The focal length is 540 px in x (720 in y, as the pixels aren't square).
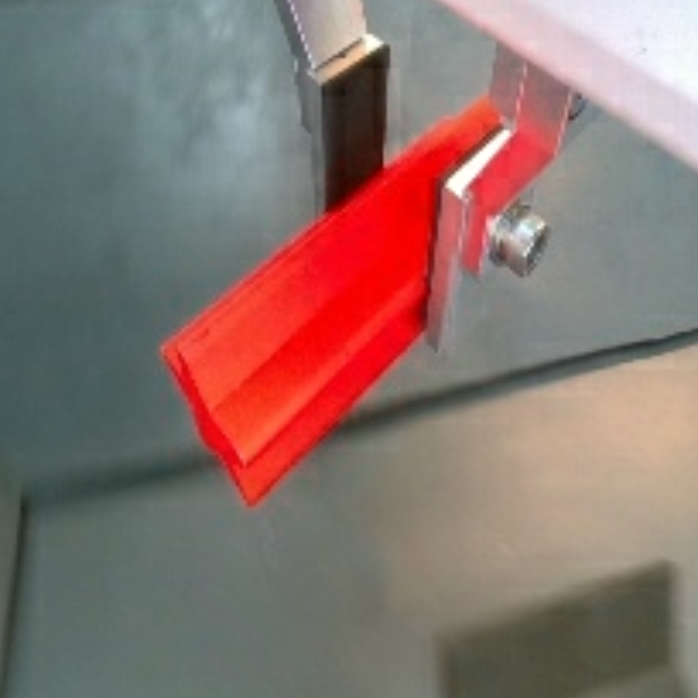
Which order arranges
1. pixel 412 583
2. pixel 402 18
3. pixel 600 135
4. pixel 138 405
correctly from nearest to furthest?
pixel 412 583
pixel 138 405
pixel 402 18
pixel 600 135

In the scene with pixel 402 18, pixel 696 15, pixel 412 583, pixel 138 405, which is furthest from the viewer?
pixel 402 18

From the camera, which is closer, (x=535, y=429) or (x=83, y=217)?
(x=83, y=217)

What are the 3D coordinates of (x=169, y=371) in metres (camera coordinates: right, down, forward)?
(-0.102, 0.010, 0.307)

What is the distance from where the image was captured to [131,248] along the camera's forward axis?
30.1 cm

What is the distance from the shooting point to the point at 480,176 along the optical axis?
115 millimetres

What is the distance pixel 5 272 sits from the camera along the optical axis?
0.950 ft

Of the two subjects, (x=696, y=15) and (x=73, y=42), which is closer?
(x=696, y=15)

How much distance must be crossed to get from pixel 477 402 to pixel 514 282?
6.3cm

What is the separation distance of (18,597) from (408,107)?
298 millimetres

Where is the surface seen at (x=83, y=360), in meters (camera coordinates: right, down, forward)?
(-0.147, 0.005, 0.299)

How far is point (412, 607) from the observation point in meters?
0.278

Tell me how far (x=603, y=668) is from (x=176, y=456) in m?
0.241

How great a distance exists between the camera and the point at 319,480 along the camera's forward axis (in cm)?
31.6

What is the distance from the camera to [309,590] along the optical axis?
28.2 cm

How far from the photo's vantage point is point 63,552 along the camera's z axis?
11.40 inches

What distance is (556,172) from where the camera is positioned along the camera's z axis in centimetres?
34.7

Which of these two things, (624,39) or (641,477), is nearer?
(624,39)

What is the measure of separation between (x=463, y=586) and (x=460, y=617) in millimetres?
13

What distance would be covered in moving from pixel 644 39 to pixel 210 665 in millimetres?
267

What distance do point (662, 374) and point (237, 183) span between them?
0.295m

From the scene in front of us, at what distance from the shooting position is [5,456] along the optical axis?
0.964ft

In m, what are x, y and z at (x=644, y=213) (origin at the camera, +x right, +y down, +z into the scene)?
(0.202, -0.069, 0.361)
